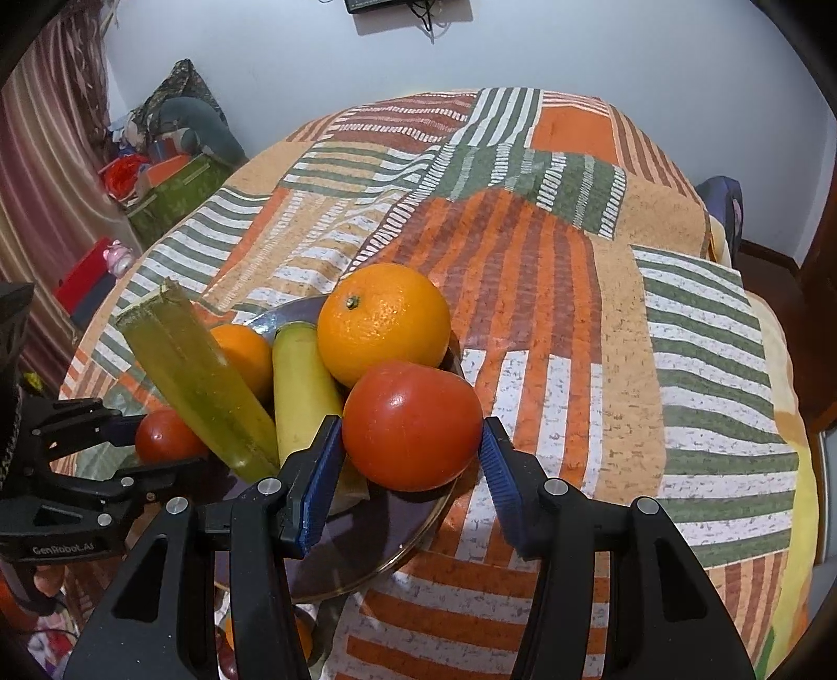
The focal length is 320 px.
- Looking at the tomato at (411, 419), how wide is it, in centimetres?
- 4.9 cm
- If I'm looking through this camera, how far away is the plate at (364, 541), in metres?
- 0.116 m
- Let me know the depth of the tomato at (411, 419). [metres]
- 0.101 m
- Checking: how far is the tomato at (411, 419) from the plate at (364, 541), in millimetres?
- 63 mm
